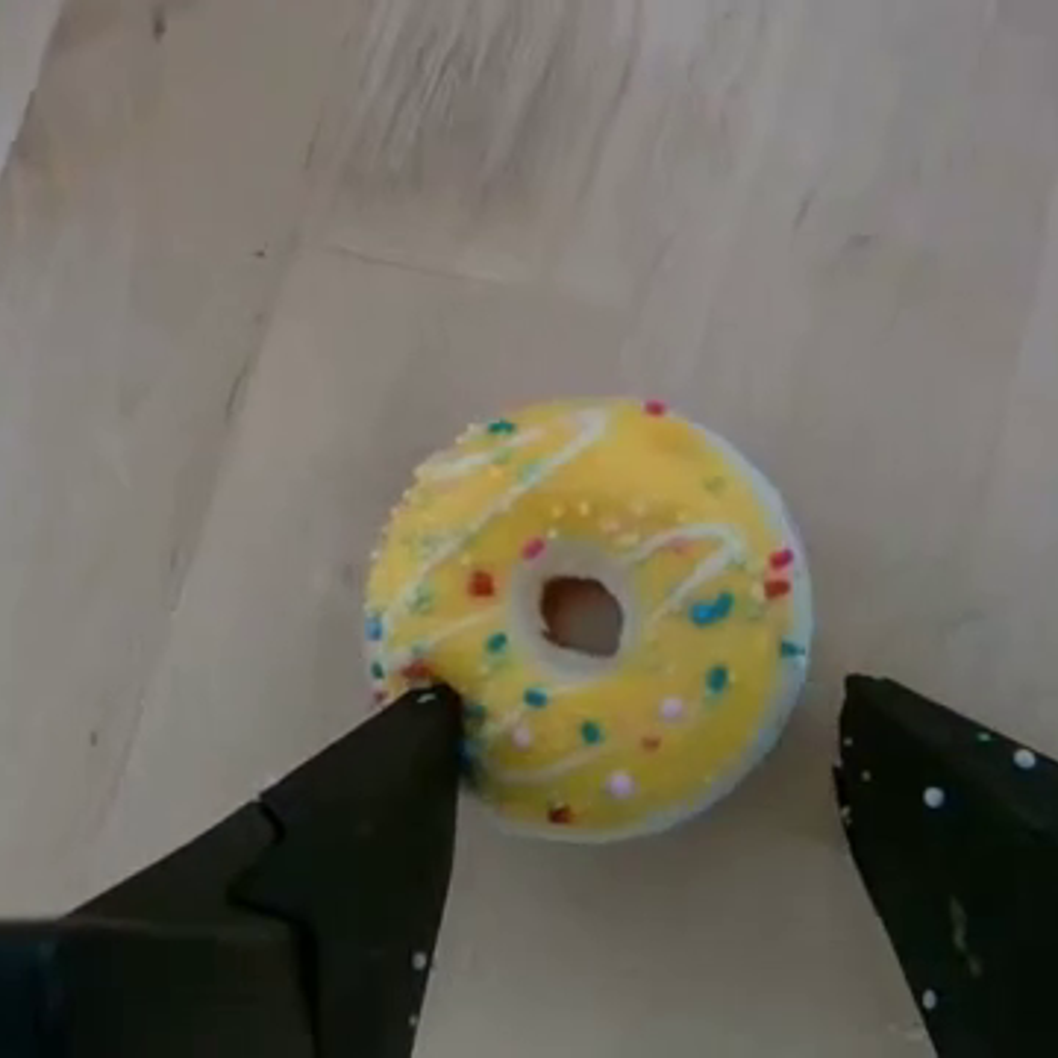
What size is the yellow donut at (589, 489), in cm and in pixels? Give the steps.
True size: about 4.8 cm
Edges: (435, 455), (750, 764)
Size in pixels = sqrt((750 - 435)^2 + (764 - 455)^2) = 441 px
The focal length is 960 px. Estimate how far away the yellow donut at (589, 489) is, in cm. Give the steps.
Distance = focal length * true size / size in pixels = 960 * 4.8 / 441 = 10.4 cm
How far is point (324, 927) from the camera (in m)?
0.063
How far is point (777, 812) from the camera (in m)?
0.110
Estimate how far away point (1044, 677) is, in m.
0.108
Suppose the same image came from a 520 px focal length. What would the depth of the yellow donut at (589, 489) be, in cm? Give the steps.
Distance = focal length * true size / size in pixels = 520 * 4.8 / 441 = 5.7 cm
